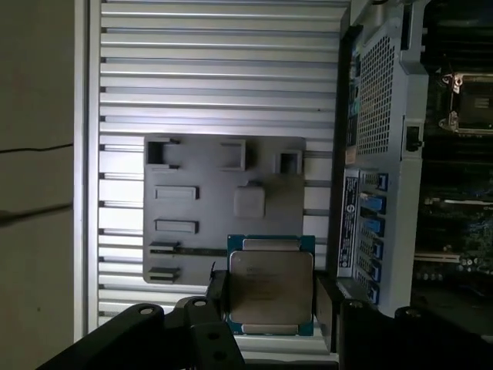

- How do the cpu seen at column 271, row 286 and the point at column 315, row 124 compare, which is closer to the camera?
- the cpu seen at column 271, row 286
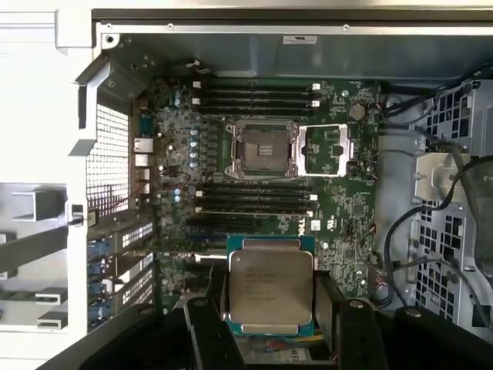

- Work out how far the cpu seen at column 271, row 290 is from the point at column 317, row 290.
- 0.023 metres
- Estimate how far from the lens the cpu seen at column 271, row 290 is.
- 0.157 metres
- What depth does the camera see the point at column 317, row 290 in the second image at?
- 0.152 metres
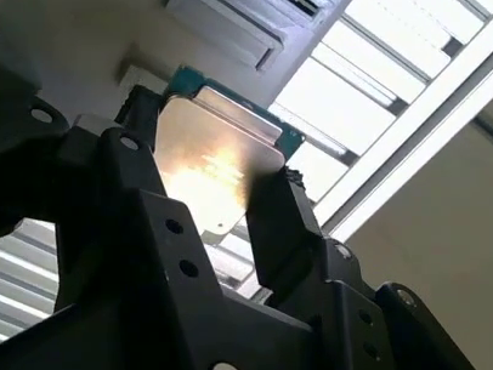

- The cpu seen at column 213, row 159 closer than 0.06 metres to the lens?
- no
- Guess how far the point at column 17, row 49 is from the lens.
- 0.226 metres
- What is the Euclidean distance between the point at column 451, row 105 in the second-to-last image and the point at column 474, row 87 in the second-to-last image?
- 0.038 metres
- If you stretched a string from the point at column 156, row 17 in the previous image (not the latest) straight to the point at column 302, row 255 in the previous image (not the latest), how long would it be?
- 0.217 metres
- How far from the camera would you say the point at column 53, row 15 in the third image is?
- 0.219 metres
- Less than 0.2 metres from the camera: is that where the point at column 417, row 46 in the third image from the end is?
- no
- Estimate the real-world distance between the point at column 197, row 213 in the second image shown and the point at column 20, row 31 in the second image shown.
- 0.357 metres
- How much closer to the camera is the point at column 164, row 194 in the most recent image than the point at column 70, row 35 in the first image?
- 1.139 metres
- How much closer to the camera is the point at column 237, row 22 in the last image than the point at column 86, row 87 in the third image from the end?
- 0.194 metres
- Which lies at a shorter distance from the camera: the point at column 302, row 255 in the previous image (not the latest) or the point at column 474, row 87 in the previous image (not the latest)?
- the point at column 302, row 255 in the previous image (not the latest)
